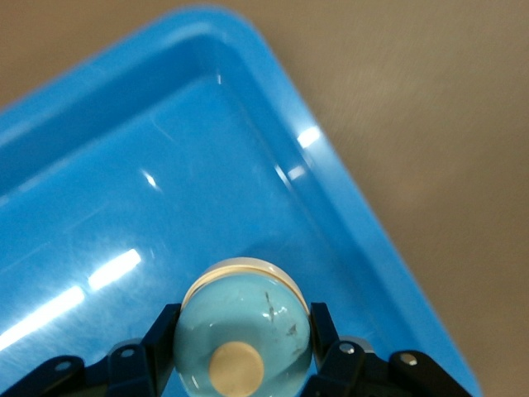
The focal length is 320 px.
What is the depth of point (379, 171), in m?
0.19
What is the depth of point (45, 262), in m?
0.18
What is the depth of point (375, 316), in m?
0.18
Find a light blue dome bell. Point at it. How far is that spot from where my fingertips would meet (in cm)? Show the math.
Where the fingertips would meet: pixel (245, 316), depth ≈ 16.4 cm
Light blue dome bell: pixel (244, 331), depth ≈ 12.3 cm
Forward = object depth - fingertip depth = 12.3 - 16.4 = -4.1 cm
Right of the fingertips ≈ 0.2 cm
Down from the fingertips ≈ -0.9 cm
Distance = √(forward² + right² + down²) = √((-4.1)² + 0.2² + (-0.9)²) = 4.2 cm
